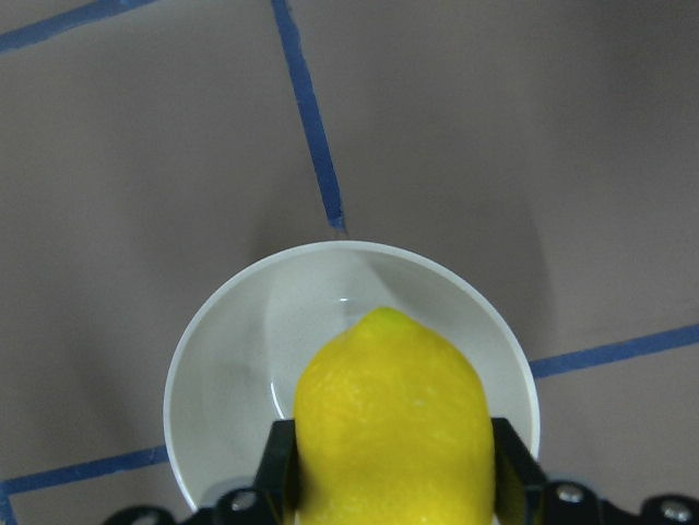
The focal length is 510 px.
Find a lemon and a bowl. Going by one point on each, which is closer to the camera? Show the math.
Lemon: at (394, 431), depth ≈ 12.8 cm
Bowl: at (244, 352), depth ≈ 25.2 cm
Compare the depths: 12.8 < 25.2
Answer: lemon
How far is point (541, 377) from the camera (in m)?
0.27
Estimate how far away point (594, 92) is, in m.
0.25
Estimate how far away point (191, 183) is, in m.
0.27
